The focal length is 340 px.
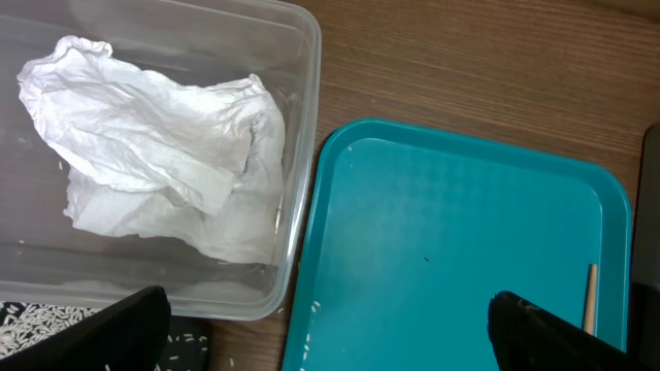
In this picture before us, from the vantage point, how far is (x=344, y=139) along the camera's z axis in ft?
0.977

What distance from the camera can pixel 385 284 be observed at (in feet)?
0.960

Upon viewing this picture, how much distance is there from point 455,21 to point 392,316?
294 mm

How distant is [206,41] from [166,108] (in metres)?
0.061

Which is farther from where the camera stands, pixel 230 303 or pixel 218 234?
pixel 218 234

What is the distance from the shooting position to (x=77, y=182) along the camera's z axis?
0.826 feet

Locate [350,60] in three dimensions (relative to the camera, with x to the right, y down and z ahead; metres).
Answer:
(0.018, -0.120, 0.317)

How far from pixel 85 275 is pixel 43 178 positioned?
0.084m

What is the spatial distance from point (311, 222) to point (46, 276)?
0.209m

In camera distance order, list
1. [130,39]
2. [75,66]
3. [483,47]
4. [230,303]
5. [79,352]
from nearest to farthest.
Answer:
[79,352], [230,303], [75,66], [130,39], [483,47]

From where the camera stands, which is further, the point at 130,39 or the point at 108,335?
the point at 130,39

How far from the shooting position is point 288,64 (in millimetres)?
271

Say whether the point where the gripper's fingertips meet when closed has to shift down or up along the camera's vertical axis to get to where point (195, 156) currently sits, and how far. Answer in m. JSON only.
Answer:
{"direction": "up", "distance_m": 0.054}

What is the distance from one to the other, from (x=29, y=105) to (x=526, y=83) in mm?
422

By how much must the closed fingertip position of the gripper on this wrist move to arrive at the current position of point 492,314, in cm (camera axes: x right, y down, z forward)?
(4.7, 0.3, 0.0)

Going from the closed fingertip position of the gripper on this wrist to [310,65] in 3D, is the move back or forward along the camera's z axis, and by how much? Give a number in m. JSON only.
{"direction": "forward", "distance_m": 0.107}

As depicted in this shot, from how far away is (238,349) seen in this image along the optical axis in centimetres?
27.3

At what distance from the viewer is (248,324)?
27.6 cm

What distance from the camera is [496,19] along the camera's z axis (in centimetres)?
34.4

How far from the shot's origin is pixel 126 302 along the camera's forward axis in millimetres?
79

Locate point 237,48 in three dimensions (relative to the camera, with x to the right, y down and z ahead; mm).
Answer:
(-72, -107, 258)

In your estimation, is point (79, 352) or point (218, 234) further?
point (218, 234)

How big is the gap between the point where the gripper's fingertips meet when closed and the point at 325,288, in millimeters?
198

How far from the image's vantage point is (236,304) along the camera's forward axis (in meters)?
0.192

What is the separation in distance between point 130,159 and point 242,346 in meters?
0.170

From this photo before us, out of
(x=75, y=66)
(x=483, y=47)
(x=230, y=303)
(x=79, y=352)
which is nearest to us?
(x=79, y=352)

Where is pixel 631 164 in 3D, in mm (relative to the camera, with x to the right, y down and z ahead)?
(313, -23, 345)
